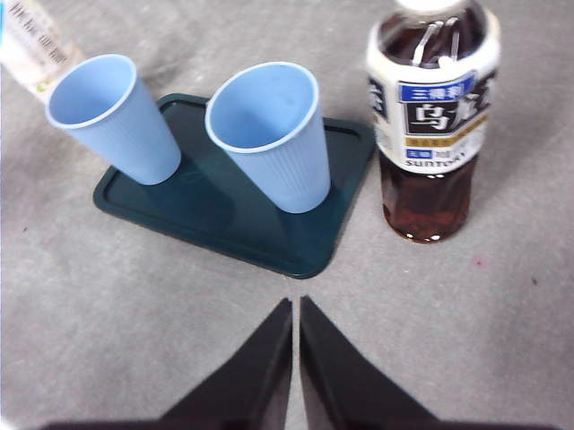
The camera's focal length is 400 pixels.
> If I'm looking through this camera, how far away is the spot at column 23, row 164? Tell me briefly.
The spot at column 23, row 164 sits 49.4 centimetres from the camera.
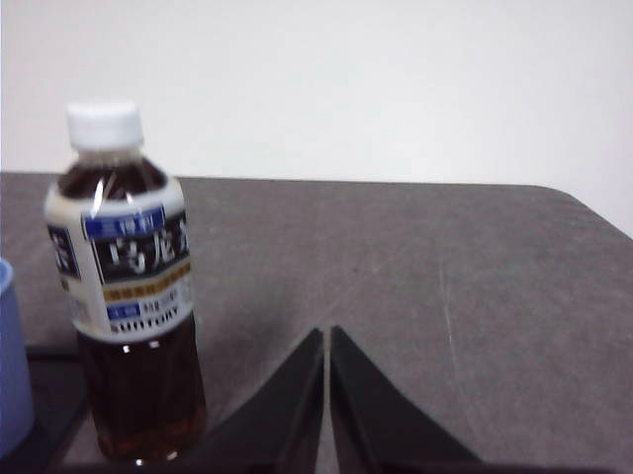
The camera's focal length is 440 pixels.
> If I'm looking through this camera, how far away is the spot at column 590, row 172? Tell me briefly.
The spot at column 590, row 172 sits 73.7 centimetres from the camera.
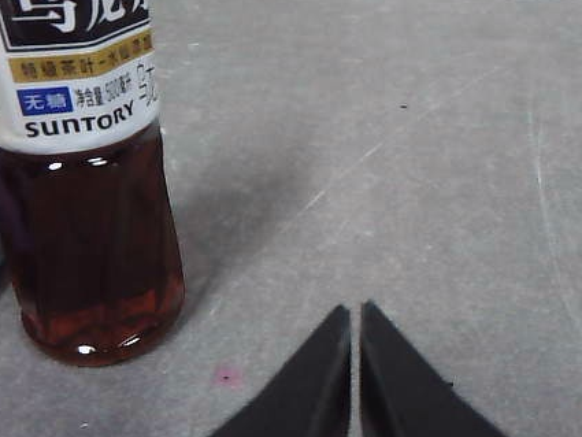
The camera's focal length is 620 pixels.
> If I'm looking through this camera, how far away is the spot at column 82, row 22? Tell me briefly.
The spot at column 82, row 22 sits 18.0 centimetres from the camera.
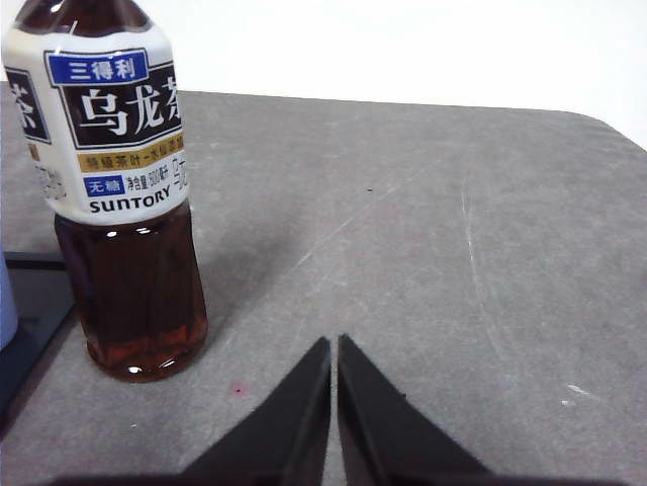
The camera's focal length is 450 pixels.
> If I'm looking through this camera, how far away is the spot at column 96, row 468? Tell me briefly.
The spot at column 96, row 468 sits 20.7 centimetres from the camera.
